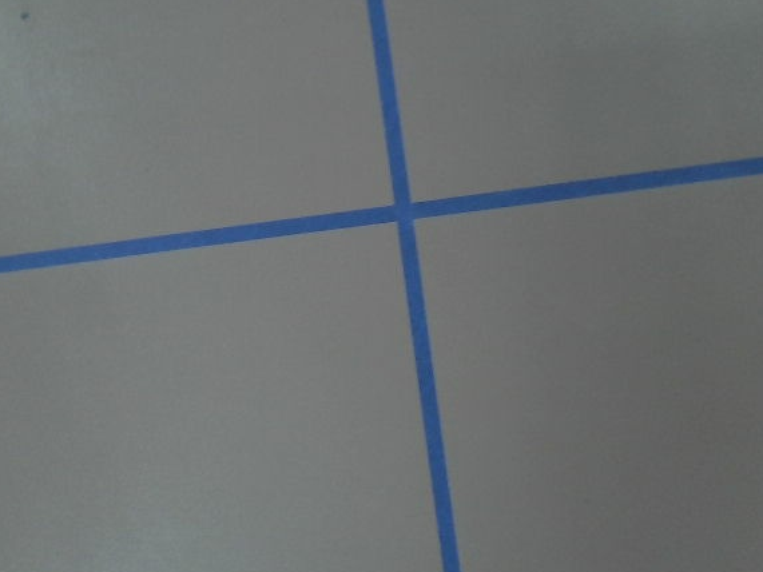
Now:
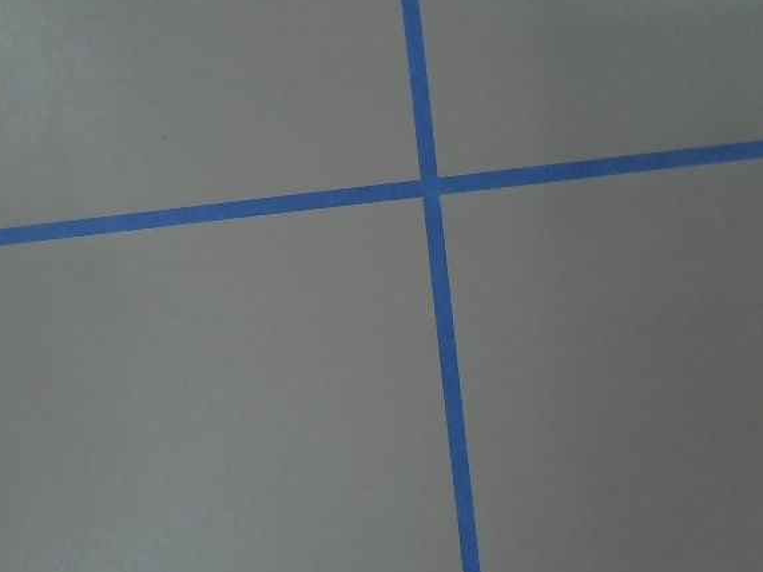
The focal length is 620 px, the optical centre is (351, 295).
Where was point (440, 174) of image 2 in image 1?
[413, 199]
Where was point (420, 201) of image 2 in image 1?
[394, 225]
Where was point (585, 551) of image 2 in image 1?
[561, 559]
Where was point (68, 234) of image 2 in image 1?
[57, 263]
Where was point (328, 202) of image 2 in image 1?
[306, 228]
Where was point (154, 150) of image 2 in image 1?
[138, 181]
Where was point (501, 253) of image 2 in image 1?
[473, 273]
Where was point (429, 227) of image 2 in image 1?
[404, 250]
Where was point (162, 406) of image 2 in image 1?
[150, 428]
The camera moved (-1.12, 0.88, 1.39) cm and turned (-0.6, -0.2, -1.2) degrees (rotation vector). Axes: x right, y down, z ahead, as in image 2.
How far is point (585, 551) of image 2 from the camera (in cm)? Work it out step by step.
Same point in image 1: (561, 559)
Lens distortion: small
With the camera's turn undone = (561, 559) rotated by (0.6, 0.2, 1.2) degrees = (557, 556)
Disparity in x = 557 - 585 = -28 px
Pixels from centre = 557 - 351 = 206 px
Depth = (focal length * move right - pixels from centre * move ahead) / disparity = (620 * (-1.12) - 206 * 1.39) / (-28) = (-694.4 - 286.34) / (-28) = -980.74 / (-28) = 35.0 cm
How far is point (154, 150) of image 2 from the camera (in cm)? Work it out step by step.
Same point in image 1: (138, 181)
Lens distortion: small
With the camera's turn undone = (138, 181) rotated by (0.6, 0.2, 1.2) degrees = (142, 170)
Disparity in y = 170 - 150 = 20 px
Pixels from centre = 170 - 295 = -125 px
Depth = (focal length * move down - pixels from centre * move ahead) / disparity = (620 * 0.88 - (-125) * 1.39) / 20 = (545.6 - (-173.75)) / 20 = 719.35 / 20 = 36.0 cm
